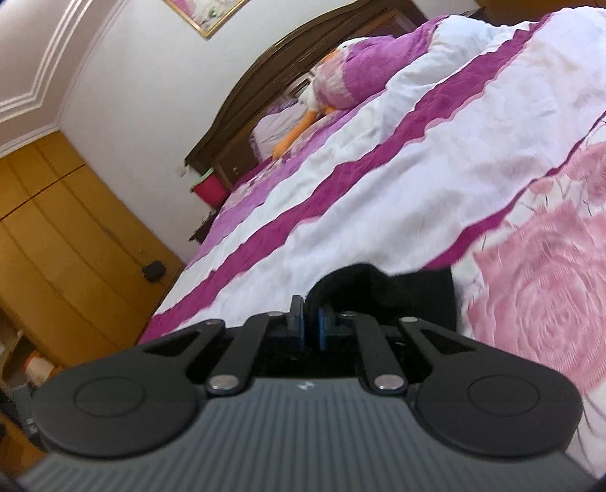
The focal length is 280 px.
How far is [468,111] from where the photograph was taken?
0.282 m

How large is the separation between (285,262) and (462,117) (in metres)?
0.285

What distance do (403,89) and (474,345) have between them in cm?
56.6

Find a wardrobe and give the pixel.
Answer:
(56,235)

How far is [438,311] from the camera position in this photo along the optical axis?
0.465 feet

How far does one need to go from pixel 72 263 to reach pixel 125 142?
1.171 meters

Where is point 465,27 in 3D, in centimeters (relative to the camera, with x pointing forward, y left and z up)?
(46.3, -38.6, 50.4)

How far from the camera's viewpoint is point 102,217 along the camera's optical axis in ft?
6.928

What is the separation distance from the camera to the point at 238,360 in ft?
0.212

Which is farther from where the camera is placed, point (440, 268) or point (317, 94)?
point (317, 94)

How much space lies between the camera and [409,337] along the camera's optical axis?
3.01 inches

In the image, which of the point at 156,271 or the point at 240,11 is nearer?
the point at 240,11

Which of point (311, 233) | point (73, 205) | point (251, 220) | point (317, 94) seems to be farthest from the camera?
point (73, 205)

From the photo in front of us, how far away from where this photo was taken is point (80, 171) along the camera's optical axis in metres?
2.085

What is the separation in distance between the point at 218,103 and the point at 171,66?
0.538 metres

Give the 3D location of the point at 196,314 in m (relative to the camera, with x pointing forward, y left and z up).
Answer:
(0.520, 0.223, -0.162)

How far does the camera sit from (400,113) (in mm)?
484

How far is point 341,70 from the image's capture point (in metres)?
0.817
